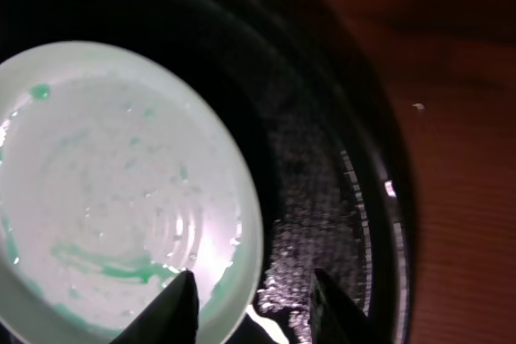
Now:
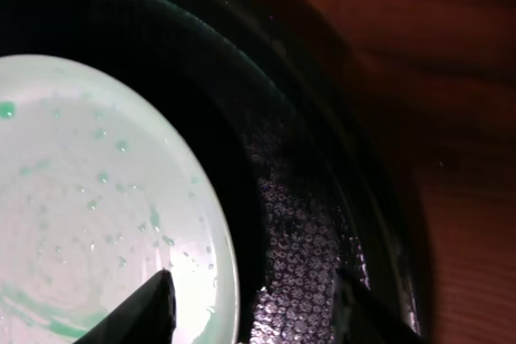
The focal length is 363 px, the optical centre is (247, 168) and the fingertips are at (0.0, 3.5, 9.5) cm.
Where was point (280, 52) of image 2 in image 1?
[281, 25]
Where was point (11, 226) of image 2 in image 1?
[59, 191]
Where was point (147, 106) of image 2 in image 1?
[169, 76]
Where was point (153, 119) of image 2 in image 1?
[174, 87]
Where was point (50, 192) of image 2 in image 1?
[90, 158]
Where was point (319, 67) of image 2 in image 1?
[313, 34]
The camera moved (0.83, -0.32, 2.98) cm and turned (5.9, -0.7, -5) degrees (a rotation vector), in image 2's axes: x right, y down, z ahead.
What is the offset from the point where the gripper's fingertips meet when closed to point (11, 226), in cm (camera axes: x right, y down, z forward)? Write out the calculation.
Same point in image 1: (59, 191)
Lens distortion: small
With the camera's turn undone = (59, 191) rotated by (-5.9, 0.7, 5) degrees = (60, 212)
Disparity in x = 60 - 11 = 49 px
Pixels from centre = 60 - 247 = -187 px
Depth = (focal length * move right - pixels from centre * move ahead) / disparity = (363 * 0.83 - (-187) * 2.98) / 49 = (301.29 - (-557.26)) / 49 = 858.55 / 49 = 17.5 cm
Right of the camera = (x - centre x) * depth / focal length = (11 - 247) * 17.5 / 363 = -11.4 cm
Down from the camera = (y - centre y) * depth / focal length = (226 - 168) * 17.5 / 363 = 2.8 cm
From the fingertips = (right, down, depth) - fingertips = (-11.4, 2.8, 17.5) - (0.0, 3.5, 9.5) = (-11.4, -0.7, 8.0) cm
Would the fingertips close on that exact spot? no
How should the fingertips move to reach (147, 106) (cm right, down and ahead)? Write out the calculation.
Same point in image 1: (169, 76)
Lens distortion: small
With the camera's turn undone = (169, 76) rotated by (-5.9, 0.7, 5) degrees = (182, 109)
Disparity in x = 182 - 147 = 35 px
Pixels from centre = 182 - 247 = -65 px
Depth = (focal length * move right - pixels from centre * move ahead) / disparity = (363 * 0.83 - (-65) * 2.98) / 35 = (301.29 - (-193.7)) / 35 = 494.99 / 35 = 14.1 cm
Right of the camera = (x - centre x) * depth / focal length = (147 - 247) * 14.1 / 363 = -3.9 cm
Down from the camera = (y - centre y) * depth / focal length = (106 - 168) * 14.1 / 363 = -2.4 cm
From the fingertips = (right, down, depth) - fingertips = (-3.9, -2.4, 14.1) - (0.0, 3.5, 9.5) = (-3.9, -5.9, 4.6) cm
Would the fingertips close on that exact spot? no
